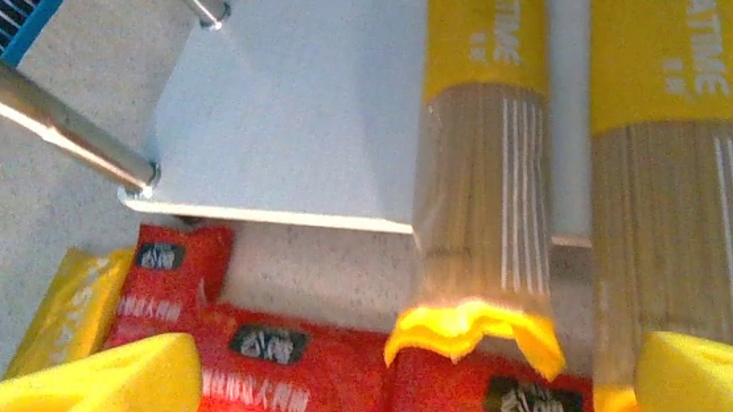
Q1. Sorting detections by x ascending, would the yellow pack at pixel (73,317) come before or after an object sitting exactly at the image centre?
A1. before

Q2. Moving the yellow pack the least distance sideways to touch a side border, which border, right or left, would it touch?
A2. left

